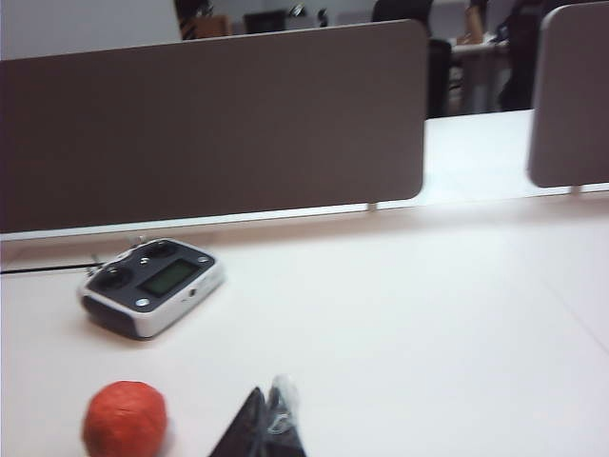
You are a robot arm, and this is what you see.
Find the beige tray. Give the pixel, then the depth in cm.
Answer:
This photo doesn't show any beige tray.
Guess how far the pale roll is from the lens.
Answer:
I'd need a view that shows the pale roll, and this one doesn't.
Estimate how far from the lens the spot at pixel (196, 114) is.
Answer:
I'd say 77cm.
